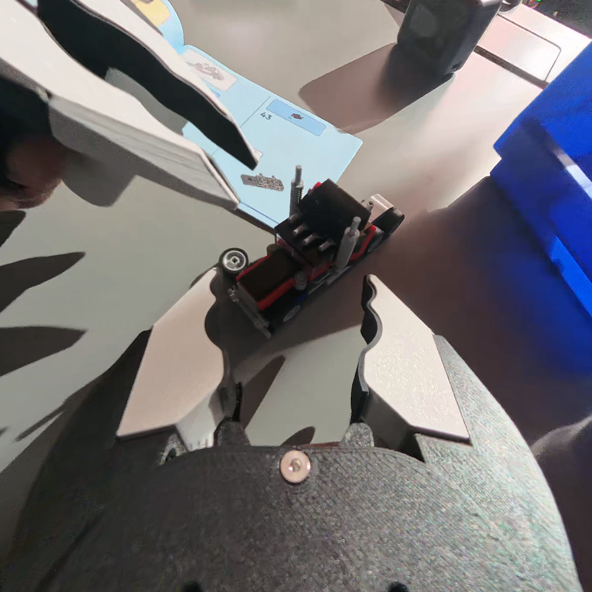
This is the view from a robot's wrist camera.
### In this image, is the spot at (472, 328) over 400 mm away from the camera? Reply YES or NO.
NO

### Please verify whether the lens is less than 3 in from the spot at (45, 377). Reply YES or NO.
NO

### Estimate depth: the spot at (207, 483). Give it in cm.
4.8 cm

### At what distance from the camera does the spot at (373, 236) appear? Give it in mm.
167 mm

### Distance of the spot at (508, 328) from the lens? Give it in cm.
18.3 cm

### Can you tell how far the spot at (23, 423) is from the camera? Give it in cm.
12.9 cm

